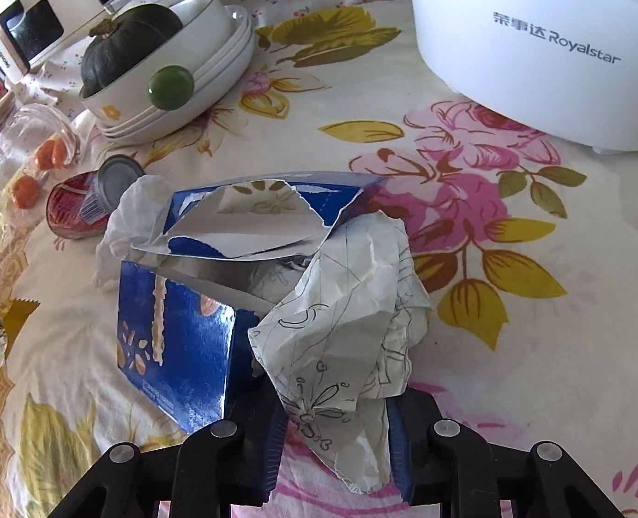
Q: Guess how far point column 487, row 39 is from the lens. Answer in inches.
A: 5.3 inches.
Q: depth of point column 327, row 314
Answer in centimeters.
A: 8.7 centimeters.
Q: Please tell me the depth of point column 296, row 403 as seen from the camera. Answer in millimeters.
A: 87 millimeters.
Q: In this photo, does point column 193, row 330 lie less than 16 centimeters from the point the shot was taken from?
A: Yes.
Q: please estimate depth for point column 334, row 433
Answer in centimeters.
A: 8.8 centimeters.
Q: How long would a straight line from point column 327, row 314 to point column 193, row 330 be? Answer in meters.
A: 0.048 meters.
